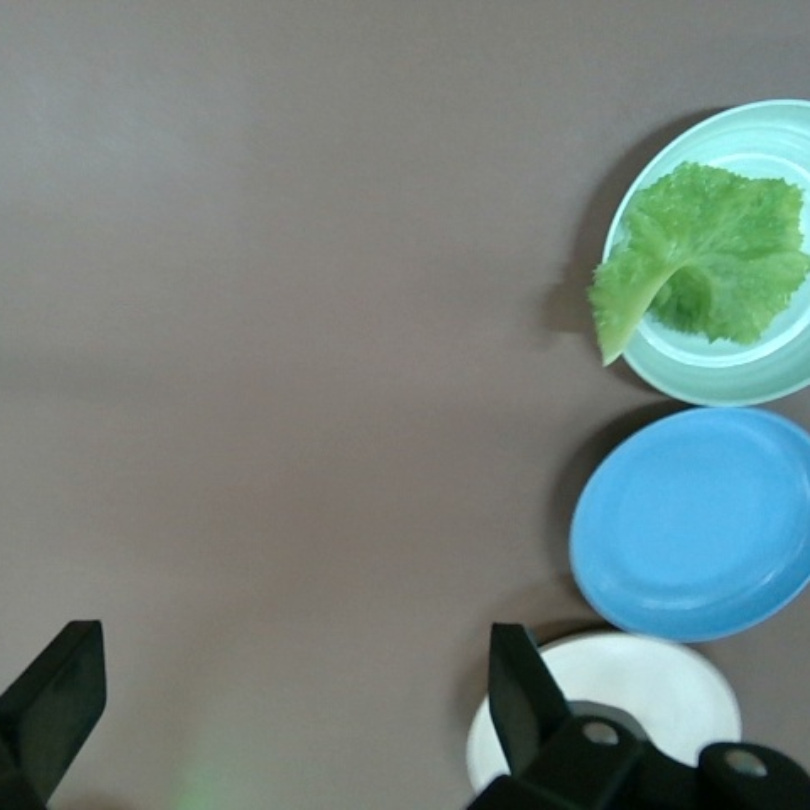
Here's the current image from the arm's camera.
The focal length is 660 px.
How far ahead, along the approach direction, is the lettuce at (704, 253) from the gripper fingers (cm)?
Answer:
28.0
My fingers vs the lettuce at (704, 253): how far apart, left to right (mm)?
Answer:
right by 253
